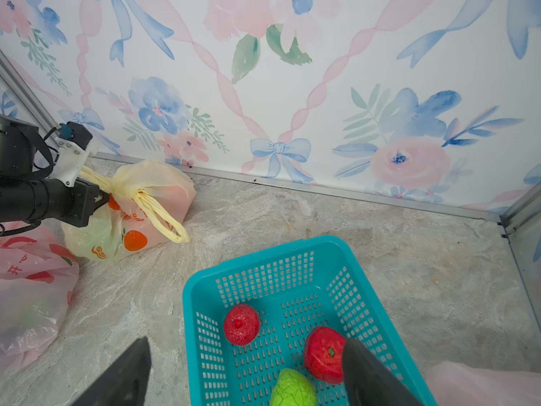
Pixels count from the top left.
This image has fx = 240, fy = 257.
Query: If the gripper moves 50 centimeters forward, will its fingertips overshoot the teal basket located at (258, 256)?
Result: yes
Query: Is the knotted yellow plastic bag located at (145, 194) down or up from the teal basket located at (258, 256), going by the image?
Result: up
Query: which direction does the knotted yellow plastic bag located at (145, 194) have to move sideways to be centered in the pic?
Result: right
